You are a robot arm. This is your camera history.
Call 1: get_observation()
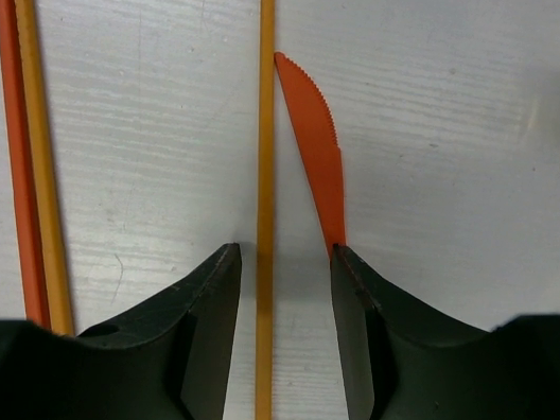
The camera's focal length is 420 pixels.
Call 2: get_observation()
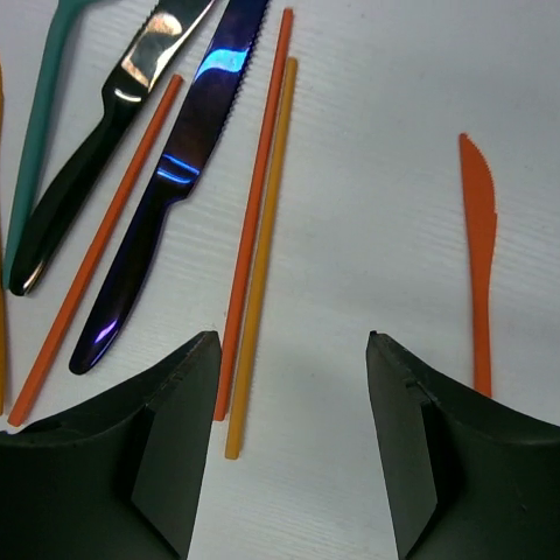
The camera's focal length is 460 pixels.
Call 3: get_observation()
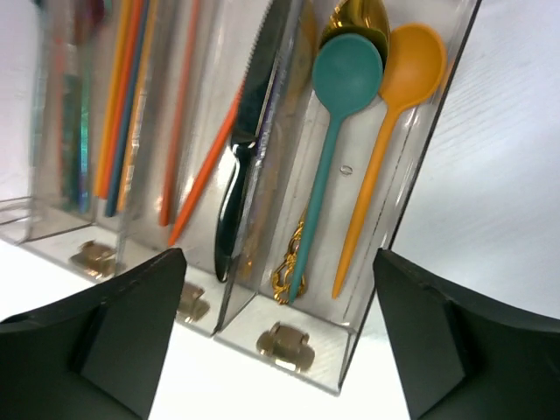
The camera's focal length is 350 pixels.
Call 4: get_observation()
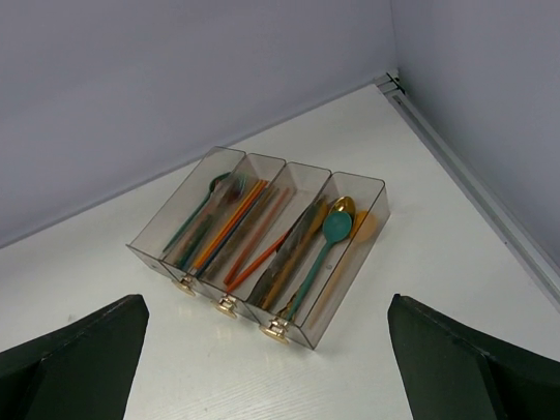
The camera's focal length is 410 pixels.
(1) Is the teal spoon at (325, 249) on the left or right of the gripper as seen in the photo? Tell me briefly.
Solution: Right, no doubt.
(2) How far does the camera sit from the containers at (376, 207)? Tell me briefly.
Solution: The containers at (376, 207) sits about 20.6 in away.
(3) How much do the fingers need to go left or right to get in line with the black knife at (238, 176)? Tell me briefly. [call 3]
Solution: 1.1 in to the left, roughly.
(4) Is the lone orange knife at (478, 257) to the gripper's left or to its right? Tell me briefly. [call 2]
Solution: The answer is right.
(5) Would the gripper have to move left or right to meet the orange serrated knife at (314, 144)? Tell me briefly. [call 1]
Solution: Right.
